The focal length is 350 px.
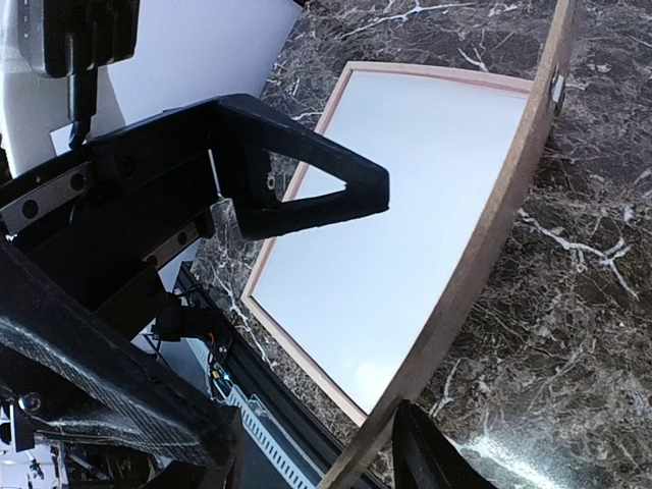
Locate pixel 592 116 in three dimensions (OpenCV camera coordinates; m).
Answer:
(0.281, -0.131, 0.263)

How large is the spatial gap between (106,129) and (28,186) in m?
0.038

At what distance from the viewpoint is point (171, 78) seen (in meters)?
0.641

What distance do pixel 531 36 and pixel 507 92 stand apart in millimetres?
93

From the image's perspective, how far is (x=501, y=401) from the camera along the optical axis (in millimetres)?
283

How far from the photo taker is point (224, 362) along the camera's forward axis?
23.71 inches

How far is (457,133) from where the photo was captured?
1.230 feet

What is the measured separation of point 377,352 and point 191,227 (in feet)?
0.990

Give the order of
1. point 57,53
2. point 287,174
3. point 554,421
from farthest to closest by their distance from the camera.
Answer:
point 287,174 → point 554,421 → point 57,53

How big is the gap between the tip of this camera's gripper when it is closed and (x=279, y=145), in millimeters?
96

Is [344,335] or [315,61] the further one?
[315,61]

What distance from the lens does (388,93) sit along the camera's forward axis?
0.457m

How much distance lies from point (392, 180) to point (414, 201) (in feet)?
0.145

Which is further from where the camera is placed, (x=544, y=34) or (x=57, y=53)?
(x=544, y=34)

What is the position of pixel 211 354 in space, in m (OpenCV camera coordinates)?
(-0.202, 0.208, 0.625)

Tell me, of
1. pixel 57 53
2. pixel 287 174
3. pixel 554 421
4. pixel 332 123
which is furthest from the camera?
pixel 287 174

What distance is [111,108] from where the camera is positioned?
0.110 m

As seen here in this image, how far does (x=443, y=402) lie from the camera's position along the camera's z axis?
32.4cm

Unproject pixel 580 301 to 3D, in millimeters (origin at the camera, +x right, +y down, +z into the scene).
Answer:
(239, 51, 252)

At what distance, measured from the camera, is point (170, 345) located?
0.774 m

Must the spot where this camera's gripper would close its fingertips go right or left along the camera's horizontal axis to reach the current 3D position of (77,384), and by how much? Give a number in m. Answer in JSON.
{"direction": "left", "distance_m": 0.041}

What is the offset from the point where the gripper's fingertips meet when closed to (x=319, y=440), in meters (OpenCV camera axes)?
(0.003, 0.211, 0.327)

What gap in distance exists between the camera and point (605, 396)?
0.701 feet

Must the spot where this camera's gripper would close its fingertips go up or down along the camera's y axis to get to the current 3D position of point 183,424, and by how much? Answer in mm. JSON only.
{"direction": "up", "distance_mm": 26}

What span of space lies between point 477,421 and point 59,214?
368mm

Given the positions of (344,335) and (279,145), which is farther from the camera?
(344,335)

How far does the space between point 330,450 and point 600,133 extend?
0.486 m
